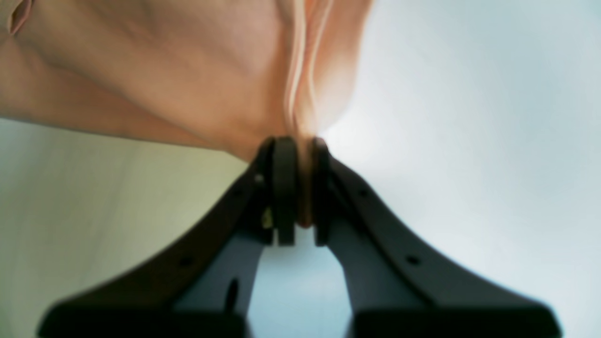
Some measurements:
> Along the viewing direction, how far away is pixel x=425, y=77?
about 0.119 meters
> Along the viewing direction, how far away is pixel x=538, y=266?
about 0.118 meters
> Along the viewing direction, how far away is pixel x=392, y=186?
about 0.124 meters
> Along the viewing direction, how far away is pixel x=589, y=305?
about 0.116 meters
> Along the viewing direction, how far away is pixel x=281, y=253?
about 0.136 meters
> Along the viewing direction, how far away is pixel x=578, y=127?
about 0.112 meters
